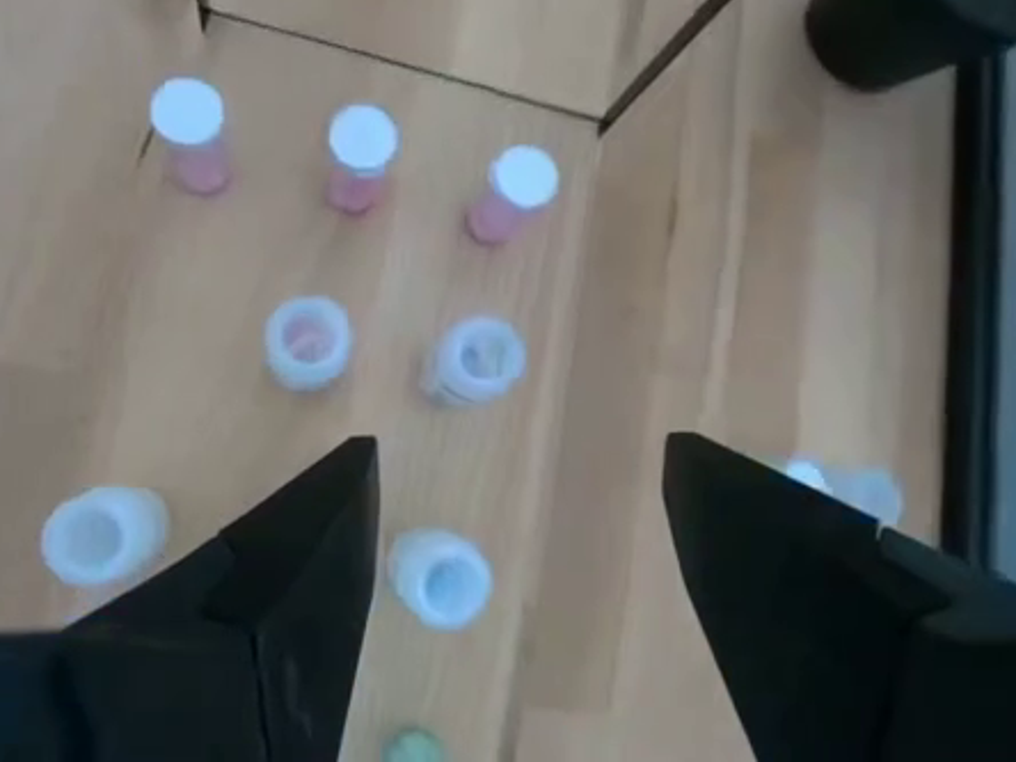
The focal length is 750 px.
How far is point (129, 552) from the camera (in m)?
0.251
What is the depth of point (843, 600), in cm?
6.7
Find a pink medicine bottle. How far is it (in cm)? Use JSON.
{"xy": [362, 129], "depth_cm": 29.0}
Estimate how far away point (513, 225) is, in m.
0.332
